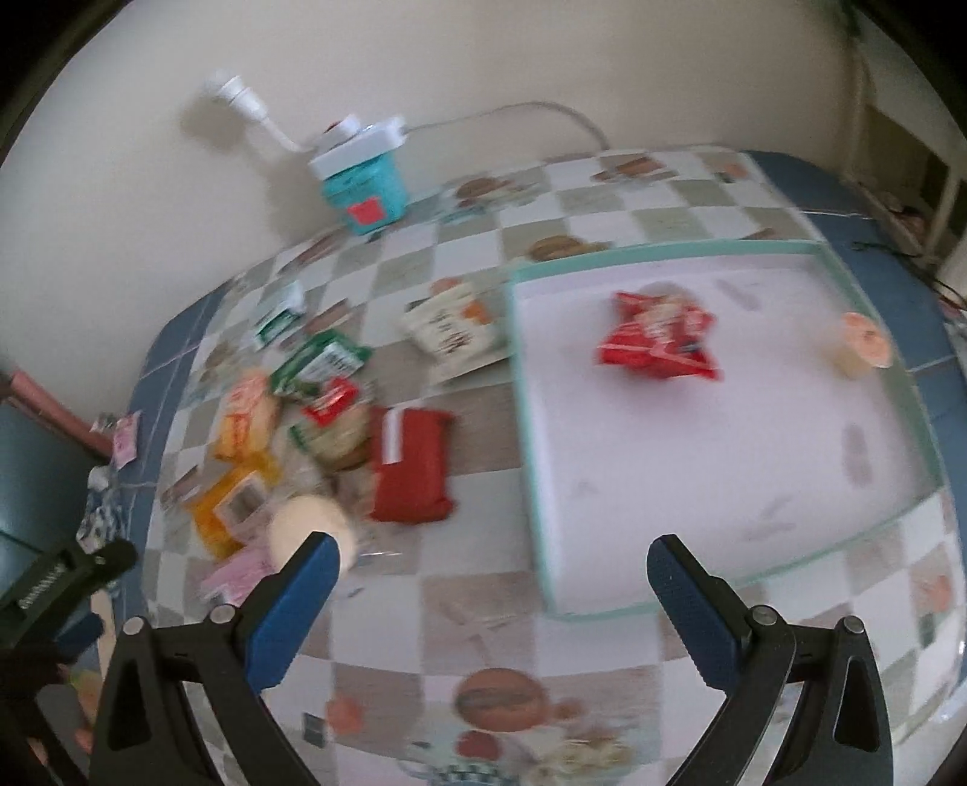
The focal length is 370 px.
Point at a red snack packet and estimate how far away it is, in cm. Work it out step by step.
Pixel: (408, 438)
Edge pixels: (411, 523), (413, 409)
Span in the image = √((413 - 411)² + (523 - 409)²) = 114 px
Actual span ≈ 6.8 cm
Distance = focal length · actual span / span in the image = 370 · 6.8 / 114 = 22.1 cm
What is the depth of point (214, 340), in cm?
41.1
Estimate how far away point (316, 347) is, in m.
0.257
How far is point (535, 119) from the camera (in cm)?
34.3
